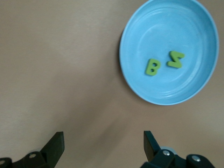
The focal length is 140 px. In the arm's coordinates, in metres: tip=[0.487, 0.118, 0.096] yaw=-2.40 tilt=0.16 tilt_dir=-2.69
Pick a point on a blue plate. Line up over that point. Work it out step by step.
Blue plate: at (168, 31)
Going straight down, the gripper lands at: (98, 107)
Gap right in the picture ~ 0.138 m
Gap up in the picture ~ 0.143 m
Picture right, in the arm's axes = (cos(yaw), sin(yaw)) = (cos(-2.40), sin(-2.40)) = (-0.737, -0.675)
Picture up, in the arm's axes = (-sin(yaw), cos(yaw)) = (0.675, -0.737)
Move = gap right * picture right + gap up * picture up = 0.138 * (-0.737, -0.675) + 0.143 * (0.675, -0.737) = (-0.005, -0.199) m
Target = tip + move = (0.487, 0.118) + (-0.005, -0.199) = (0.482, -0.081) m
Length of the move = sqrt((-0.005)**2 + (-0.199)**2) = 0.199 m
Lined up to begin with (within 0.02 m)? 0.199 >= 0.02, so no
